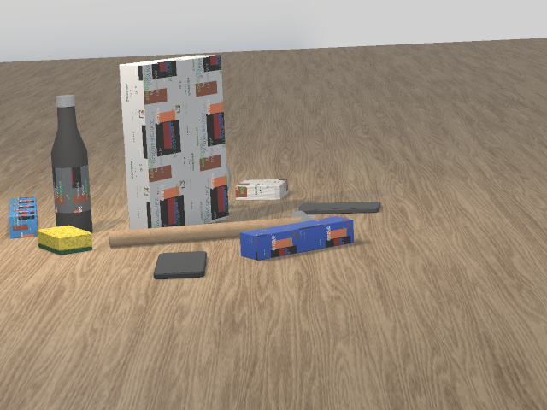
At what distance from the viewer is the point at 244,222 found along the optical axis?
7.590ft

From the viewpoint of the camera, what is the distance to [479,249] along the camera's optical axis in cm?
214.1

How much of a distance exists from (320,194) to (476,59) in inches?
125.42

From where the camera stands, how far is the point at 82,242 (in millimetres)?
2259

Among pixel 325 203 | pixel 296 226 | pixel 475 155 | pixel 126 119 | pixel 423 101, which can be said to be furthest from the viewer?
pixel 423 101

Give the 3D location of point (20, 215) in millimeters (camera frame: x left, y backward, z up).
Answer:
(420, -2397, -18)

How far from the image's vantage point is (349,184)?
2804mm

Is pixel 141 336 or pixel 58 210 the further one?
pixel 58 210

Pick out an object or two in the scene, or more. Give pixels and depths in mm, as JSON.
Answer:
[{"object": "sponge", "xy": [64, 240], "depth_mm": 2242}]

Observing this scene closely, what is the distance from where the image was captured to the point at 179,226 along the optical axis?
229.8cm

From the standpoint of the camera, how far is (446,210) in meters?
2.47

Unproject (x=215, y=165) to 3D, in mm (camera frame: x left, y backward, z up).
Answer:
(98, -2455, 68)

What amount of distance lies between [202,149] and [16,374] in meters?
0.89

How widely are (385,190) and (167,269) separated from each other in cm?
74.4

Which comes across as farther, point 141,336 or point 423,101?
point 423,101

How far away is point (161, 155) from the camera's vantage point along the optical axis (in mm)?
2347

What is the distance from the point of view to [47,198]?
9.172 feet

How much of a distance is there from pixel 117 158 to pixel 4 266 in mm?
1166
